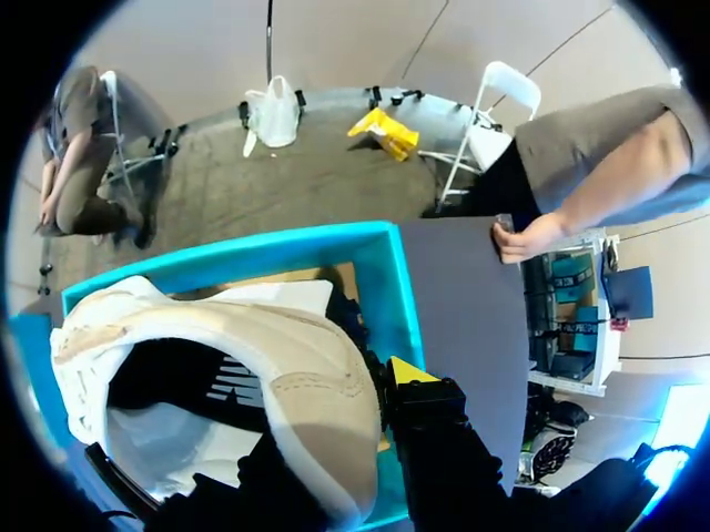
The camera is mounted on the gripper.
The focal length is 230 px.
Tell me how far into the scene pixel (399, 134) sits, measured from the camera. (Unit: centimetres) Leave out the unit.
107.8
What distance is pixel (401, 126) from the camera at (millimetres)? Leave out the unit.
1084
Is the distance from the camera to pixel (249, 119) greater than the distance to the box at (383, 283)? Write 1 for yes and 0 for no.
1
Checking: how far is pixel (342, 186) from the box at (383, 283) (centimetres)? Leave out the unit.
102.8
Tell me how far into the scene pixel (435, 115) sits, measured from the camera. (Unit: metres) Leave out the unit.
1.411
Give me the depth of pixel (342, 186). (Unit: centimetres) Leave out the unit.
111.6
